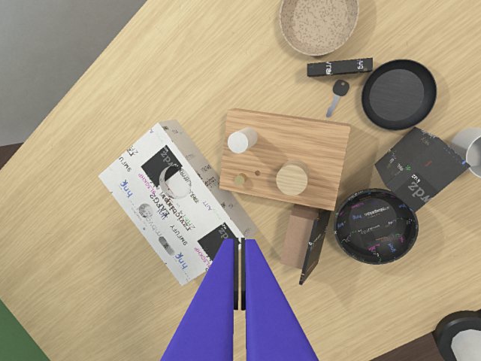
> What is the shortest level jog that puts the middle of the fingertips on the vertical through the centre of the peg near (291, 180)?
0.06 meters
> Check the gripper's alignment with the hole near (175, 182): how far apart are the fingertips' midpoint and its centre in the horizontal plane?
0.21 meters
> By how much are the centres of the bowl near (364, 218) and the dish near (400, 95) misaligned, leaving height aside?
0.18 meters
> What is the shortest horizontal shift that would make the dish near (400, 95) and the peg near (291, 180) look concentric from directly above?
0.16 meters
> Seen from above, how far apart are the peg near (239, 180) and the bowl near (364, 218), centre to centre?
0.20 meters
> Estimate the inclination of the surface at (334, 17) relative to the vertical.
90°
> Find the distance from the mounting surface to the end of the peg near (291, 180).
0.04 meters
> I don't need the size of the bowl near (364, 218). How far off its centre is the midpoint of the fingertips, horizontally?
0.16 meters
